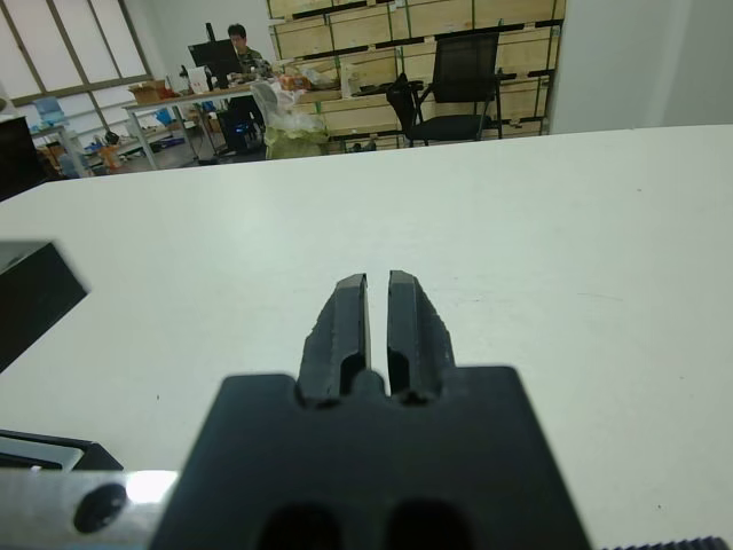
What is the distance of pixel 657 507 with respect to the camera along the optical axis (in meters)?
0.12

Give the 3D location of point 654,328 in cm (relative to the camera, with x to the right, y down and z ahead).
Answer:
(14.8, 1.8, 18.1)

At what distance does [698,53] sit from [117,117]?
5629mm

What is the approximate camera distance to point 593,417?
0.15 meters

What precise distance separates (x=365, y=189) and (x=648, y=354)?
32.8cm

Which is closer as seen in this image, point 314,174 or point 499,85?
point 314,174

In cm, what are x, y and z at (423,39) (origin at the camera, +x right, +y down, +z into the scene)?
(29.9, -170.8, 226.6)

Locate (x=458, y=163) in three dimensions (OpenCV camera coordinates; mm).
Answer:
(105, -172, 445)

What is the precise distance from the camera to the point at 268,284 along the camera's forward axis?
0.27m

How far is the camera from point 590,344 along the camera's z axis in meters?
0.18

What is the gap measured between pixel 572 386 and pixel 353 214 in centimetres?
26.2

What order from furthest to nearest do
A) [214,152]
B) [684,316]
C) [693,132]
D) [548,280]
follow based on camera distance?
[214,152]
[693,132]
[548,280]
[684,316]

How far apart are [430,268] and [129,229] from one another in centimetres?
37.3

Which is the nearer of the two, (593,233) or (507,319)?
(507,319)

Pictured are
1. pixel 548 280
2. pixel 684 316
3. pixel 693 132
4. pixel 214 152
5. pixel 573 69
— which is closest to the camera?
pixel 684 316

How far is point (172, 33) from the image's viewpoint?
3881 millimetres

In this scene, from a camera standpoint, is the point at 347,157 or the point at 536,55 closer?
the point at 347,157

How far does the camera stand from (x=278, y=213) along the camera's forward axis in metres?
0.39

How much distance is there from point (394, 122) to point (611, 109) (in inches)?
52.59

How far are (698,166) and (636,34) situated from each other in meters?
2.21

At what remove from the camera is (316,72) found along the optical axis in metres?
2.55

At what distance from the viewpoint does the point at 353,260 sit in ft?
0.92

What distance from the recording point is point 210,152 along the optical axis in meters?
3.89
